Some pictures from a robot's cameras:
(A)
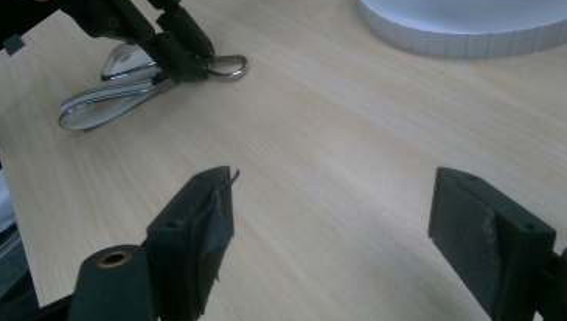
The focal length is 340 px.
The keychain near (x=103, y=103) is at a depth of two hundred seventy-one millimetres.
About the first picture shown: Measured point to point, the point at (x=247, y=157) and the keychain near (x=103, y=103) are one hundred fifty millimetres apart.
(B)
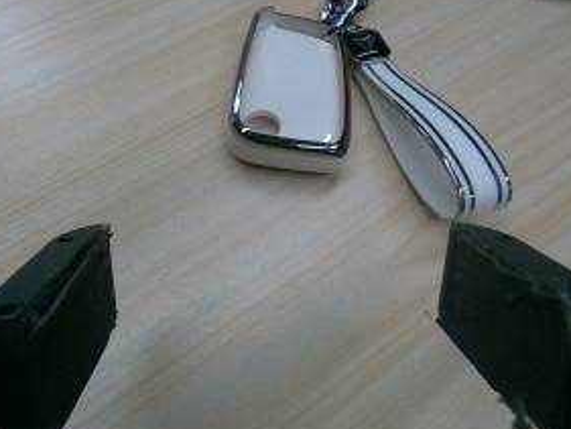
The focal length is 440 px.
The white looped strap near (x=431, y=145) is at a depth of one hundred forty-one millimetres.
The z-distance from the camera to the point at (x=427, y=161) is one hundred forty-two millimetres.
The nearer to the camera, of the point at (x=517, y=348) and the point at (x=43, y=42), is the point at (x=517, y=348).
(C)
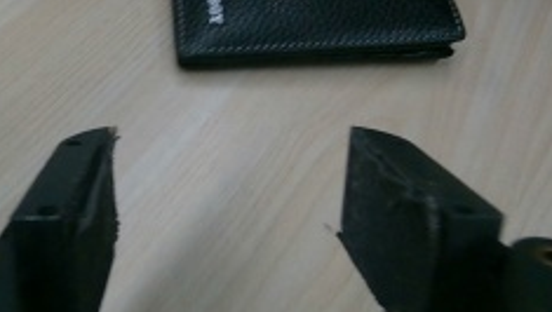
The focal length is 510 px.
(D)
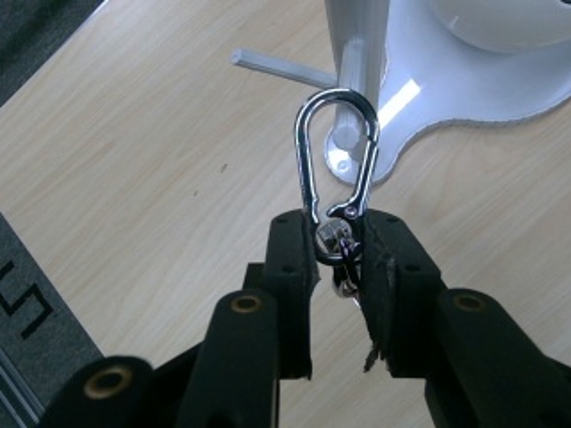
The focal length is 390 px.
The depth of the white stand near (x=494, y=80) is two hundred ninety millimetres.
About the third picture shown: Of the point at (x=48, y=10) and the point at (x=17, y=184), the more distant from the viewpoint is the point at (x=48, y=10).
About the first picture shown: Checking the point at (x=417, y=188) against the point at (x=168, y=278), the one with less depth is the point at (x=168, y=278).
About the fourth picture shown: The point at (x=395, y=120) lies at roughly three hundred two millimetres from the camera.
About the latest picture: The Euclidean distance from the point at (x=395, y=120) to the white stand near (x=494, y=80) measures eighty-one millimetres.
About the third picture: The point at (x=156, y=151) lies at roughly one hundred fifty-six millimetres from the camera.
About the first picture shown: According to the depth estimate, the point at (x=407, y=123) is one hundred sixty-seven millimetres from the camera.
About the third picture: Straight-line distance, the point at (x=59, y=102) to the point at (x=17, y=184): thirty-two millimetres.
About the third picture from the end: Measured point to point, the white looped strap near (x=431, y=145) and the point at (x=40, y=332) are one hundred twenty millimetres apart.
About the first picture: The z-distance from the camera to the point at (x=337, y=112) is one hundred eighty-six millimetres.
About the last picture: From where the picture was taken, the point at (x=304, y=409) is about three hundred nine millimetres away.
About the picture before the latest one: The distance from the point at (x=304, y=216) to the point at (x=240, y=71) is fifty-seven millimetres.
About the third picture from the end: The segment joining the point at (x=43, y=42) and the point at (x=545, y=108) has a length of two hundred two millimetres.
